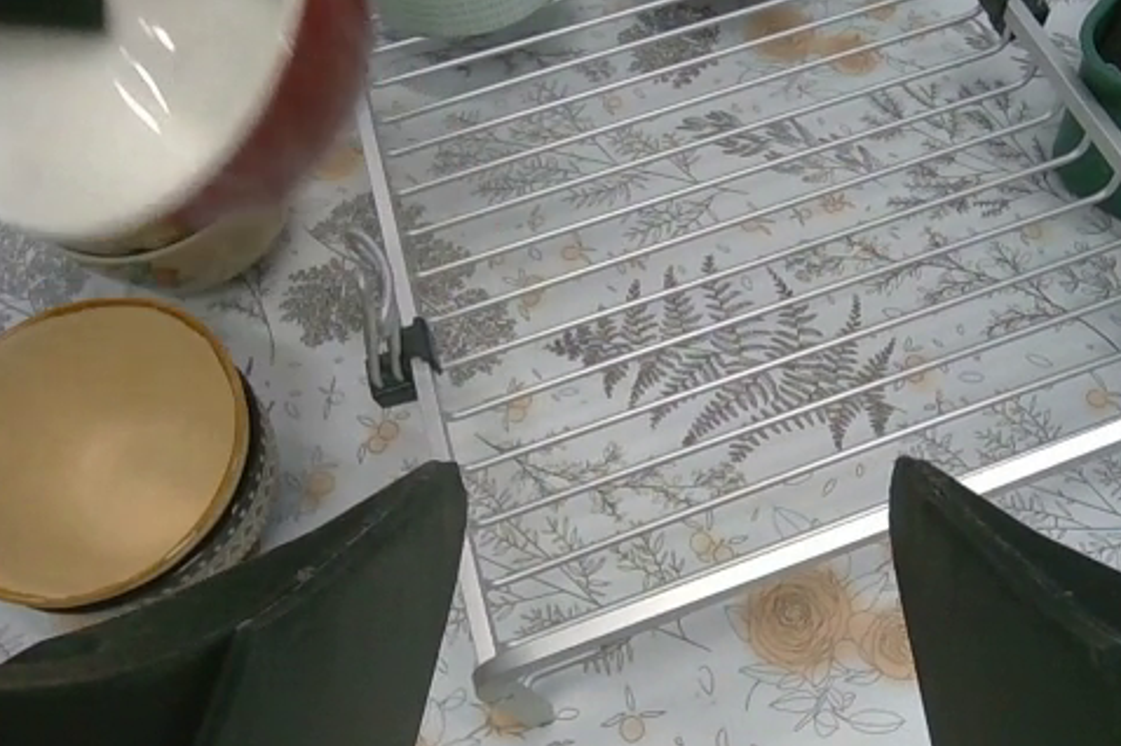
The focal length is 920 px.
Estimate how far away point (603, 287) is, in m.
0.440
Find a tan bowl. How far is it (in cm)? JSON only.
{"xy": [90, 435], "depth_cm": 37.3}
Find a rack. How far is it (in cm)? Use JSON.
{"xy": [732, 242], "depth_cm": 44.6}
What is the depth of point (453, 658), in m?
0.366
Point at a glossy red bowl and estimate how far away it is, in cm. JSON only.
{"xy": [170, 120], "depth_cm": 26.0}
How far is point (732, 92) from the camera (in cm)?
48.9
